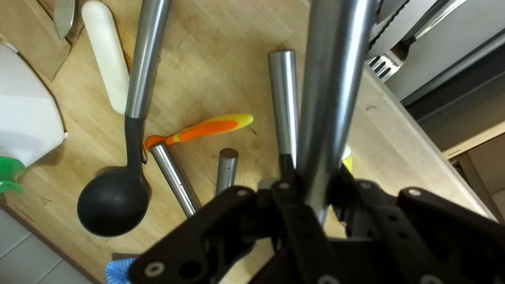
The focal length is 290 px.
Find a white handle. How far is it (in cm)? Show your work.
Position in the image: (97, 15)
Edges: (96, 60), (122, 51)
Size in pixels = sqrt((122 - 96)^2 + (60 - 51)^2) = 28 px
Actual size: about 2.7 cm
Distance = focal length * actual size / size in pixels = 290 * 2.7 / 28 = 28.0 cm
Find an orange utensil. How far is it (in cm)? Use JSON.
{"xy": [229, 122], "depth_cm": 26.2}
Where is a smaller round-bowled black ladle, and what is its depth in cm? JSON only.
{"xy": [113, 202], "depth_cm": 38.5}
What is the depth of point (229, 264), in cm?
11.2
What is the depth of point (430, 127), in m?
0.383
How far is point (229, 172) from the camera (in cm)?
28.4
